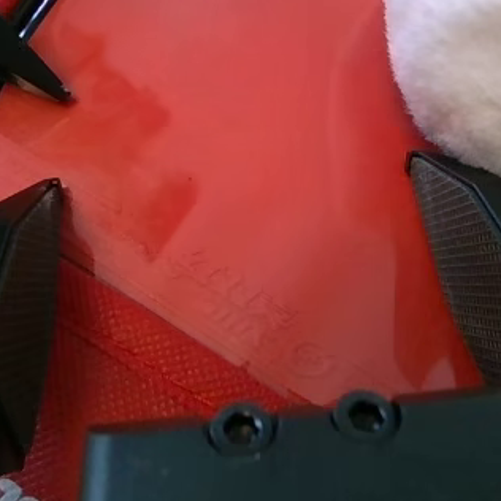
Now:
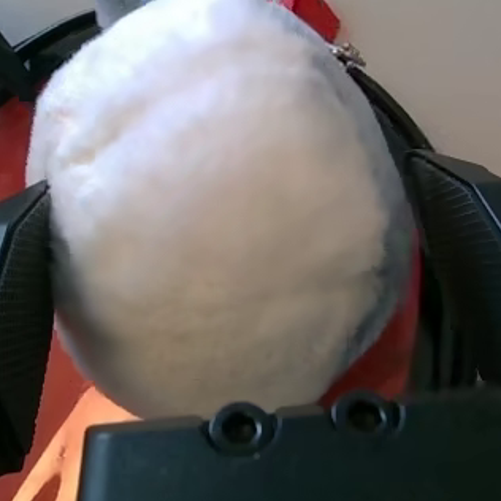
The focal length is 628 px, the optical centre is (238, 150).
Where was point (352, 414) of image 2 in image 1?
on the gripper
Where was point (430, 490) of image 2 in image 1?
on the gripper
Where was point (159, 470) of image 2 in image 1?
on the gripper
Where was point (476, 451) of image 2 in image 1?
on the gripper
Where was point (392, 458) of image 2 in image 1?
on the gripper
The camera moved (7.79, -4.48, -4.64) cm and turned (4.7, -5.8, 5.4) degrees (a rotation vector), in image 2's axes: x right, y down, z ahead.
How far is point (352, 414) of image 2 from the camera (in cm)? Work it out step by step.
In image 1: it moves with the camera, so can't triangulate
Depth by eye ≈ 6.7 cm
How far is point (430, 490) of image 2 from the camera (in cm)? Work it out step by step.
In image 1: it moves with the camera, so can't triangulate
Depth by eye ≈ 5.7 cm
